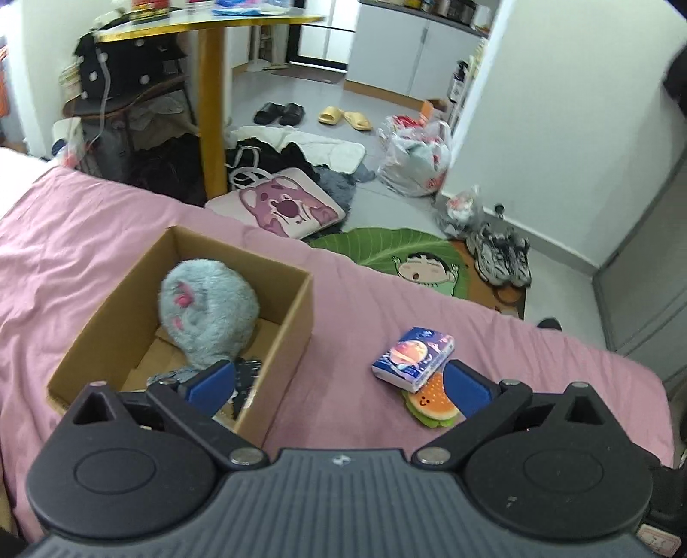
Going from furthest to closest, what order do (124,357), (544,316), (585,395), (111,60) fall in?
(544,316)
(111,60)
(124,357)
(585,395)

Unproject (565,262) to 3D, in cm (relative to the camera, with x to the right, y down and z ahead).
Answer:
(107.1, -11.8, 124.0)

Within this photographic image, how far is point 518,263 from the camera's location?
1050mm

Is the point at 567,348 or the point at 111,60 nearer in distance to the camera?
the point at 567,348

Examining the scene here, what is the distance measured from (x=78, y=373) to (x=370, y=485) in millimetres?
262

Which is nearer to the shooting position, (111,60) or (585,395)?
(585,395)

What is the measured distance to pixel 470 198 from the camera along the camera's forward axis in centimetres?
109.0

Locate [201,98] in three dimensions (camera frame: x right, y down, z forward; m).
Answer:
(-0.382, -0.519, 0.706)

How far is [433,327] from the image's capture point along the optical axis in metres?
0.357

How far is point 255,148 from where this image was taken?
106.8cm

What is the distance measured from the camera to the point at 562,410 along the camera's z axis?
0.232ft

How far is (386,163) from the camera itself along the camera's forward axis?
1.274m

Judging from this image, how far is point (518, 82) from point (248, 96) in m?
1.693

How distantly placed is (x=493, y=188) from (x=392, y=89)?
4.501 ft

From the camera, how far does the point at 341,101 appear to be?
1.936 metres

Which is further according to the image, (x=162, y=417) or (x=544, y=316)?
(x=544, y=316)

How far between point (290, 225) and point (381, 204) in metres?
0.456

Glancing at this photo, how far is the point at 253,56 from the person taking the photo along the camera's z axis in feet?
7.158

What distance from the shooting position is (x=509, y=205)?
118.7cm

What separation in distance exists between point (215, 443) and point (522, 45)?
1231 millimetres

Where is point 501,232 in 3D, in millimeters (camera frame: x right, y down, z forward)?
(628, -213, 1122)

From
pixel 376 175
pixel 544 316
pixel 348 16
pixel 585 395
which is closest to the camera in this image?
pixel 585 395

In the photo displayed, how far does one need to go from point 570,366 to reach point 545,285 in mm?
970
